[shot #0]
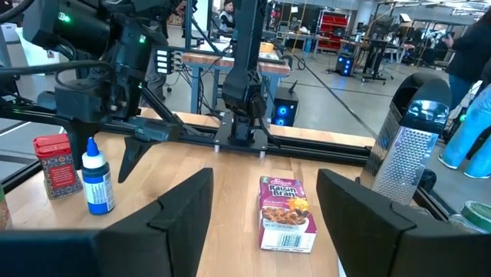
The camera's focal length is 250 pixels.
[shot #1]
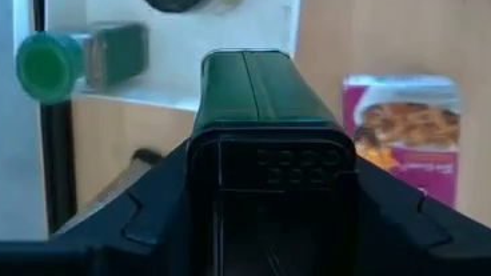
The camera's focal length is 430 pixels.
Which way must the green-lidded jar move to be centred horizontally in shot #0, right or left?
left

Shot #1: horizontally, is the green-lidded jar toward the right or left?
left

